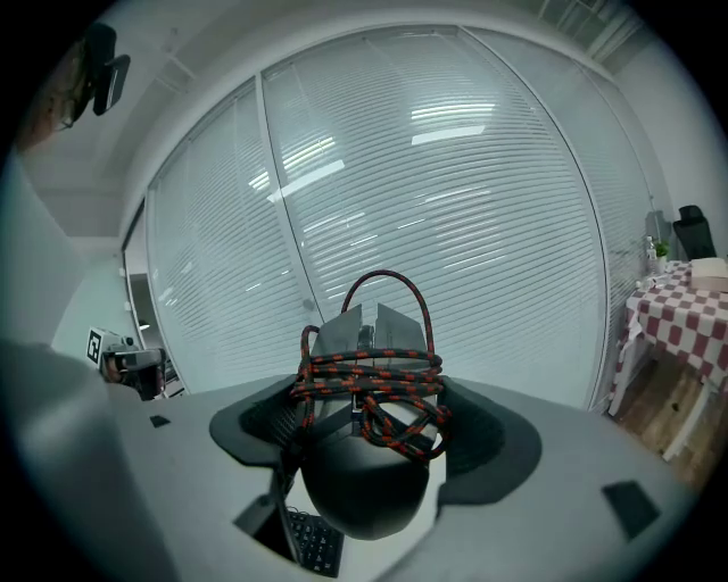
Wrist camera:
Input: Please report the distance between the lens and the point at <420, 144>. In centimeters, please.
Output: Approx. 44.3 cm
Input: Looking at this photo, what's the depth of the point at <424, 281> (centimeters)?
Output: Approx. 48.0 cm
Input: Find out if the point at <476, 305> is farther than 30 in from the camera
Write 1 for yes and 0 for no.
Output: 0
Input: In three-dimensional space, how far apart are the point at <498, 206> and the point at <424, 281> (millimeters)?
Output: Approx. 349 mm
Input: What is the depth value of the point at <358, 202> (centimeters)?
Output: Approx. 48.4 cm
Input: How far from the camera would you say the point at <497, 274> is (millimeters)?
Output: Approx. 448 mm
